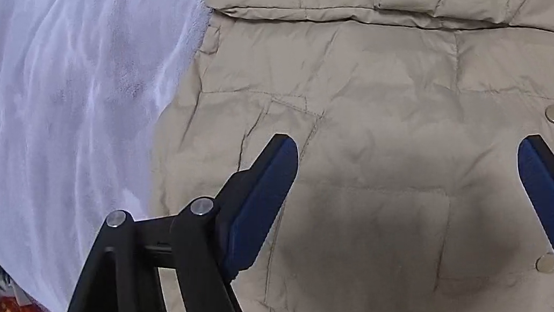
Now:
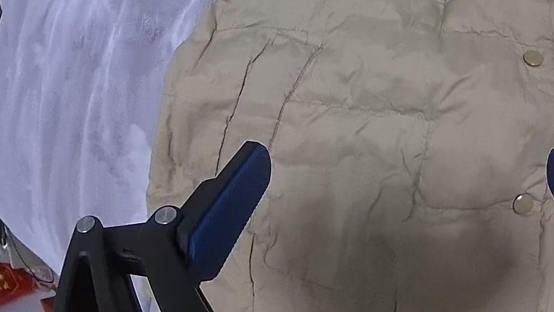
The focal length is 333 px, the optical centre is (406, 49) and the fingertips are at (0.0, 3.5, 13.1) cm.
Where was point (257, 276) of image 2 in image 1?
out of view
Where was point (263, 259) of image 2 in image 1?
out of view
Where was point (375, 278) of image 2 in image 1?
out of view
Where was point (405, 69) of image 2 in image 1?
[422, 144]
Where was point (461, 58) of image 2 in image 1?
[482, 125]
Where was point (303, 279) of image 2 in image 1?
out of view
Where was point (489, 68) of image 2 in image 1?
[512, 132]
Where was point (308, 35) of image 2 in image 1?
[306, 101]
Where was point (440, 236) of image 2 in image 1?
[466, 304]
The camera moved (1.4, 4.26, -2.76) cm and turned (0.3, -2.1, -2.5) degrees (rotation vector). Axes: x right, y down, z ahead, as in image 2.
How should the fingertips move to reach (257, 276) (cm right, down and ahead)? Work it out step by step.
In image 1: out of view, so can't triangulate
Depth by eye ≈ 17.8 cm
Right of the camera ≈ -10.5 cm
Down from the camera ≈ 16.0 cm
From the fingertips = (right, down, depth) - fingertips = (-10.5, 16.0, 17.8) - (0.0, 3.5, 13.1) = (-10.5, 12.5, 4.7) cm
Between the fingers? no
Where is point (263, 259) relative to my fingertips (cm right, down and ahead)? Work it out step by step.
In image 1: out of view, so can't triangulate
Depth by eye ≈ 18.2 cm
Right of the camera ≈ -9.9 cm
Down from the camera ≈ 14.6 cm
From the fingertips = (right, down, depth) - fingertips = (-9.9, 14.6, 18.2) - (0.0, 3.5, 13.1) = (-9.9, 11.1, 5.1) cm
Between the fingers? no
